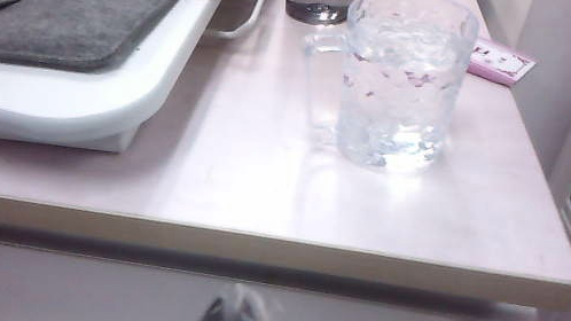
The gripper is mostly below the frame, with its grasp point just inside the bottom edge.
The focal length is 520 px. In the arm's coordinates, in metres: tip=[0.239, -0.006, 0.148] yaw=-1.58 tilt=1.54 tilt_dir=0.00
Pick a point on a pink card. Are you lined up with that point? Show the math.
Pink card: at (502, 63)
Spot straight below the gripper: below the picture
Offset right in the picture ~ 0.196 m
Offset up in the picture ~ 0.349 m
Picture right, in the arm's axes = (cos(yaw), sin(yaw)) = (cos(-1.58), sin(-1.58)) = (-0.009, -1.000)
Picture up, in the arm's axes = (-sin(yaw), cos(yaw)) = (1.000, -0.009)
Move = offset right * picture right + offset up * picture up = 0.196 * (-0.009, -1.000) + 0.349 * (1.000, -0.009) = (0.347, -0.199) m
New position = tip + move = (0.239, -0.006) + (0.347, -0.199) = (0.586, -0.205) m
Distance to move = sqrt(0.347**2 + (-0.199)**2) = 0.400 m
Lined up (within 0.02 m)? 0.400 >= 0.02, so no
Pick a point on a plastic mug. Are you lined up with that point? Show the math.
Plastic mug: at (401, 79)
Spot straight below the gripper: below the picture
Offset right in the picture ~ 0.076 m
Offset up in the picture ~ 0.208 m
Picture right, in the arm's axes = (cos(yaw), sin(yaw)) = (cos(-1.58), sin(-1.58)) = (-0.009, -1.000)
Picture up, in the arm's axes = (-sin(yaw), cos(yaw)) = (1.000, -0.009)
Move = offset right * picture right + offset up * picture up = 0.076 * (-0.009, -1.000) + 0.208 * (1.000, -0.009) = (0.207, -0.078) m
New position = tip + move = (0.239, -0.006) + (0.207, -0.078) = (0.446, -0.084) m
Distance to move = sqrt(0.207**2 + (-0.078)**2) = 0.221 m
Lined up (within 0.02 m)? 0.221 >= 0.02, so no
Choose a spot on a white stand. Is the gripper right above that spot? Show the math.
White stand: at (72, 102)
Spot straight below the gripper: below the picture
Offset right in the picture ~ -0.113 m
Offset up in the picture ~ 0.192 m
Picture right, in the arm's axes = (cos(yaw), sin(yaw)) = (cos(-1.58), sin(-1.58)) = (-0.009, -1.000)
Picture up, in the arm's axes = (-sin(yaw), cos(yaw)) = (1.000, -0.009)
Move = offset right * picture right + offset up * picture up = -0.113 * (-0.009, -1.000) + 0.192 * (1.000, -0.009) = (0.193, 0.111) m
New position = tip + move = (0.239, -0.006) + (0.193, 0.111) = (0.432, 0.105) m
Distance to move = sqrt(0.193**2 + 0.111**2) = 0.223 m
Lined up (within 0.02 m)? 0.223 >= 0.02, so no
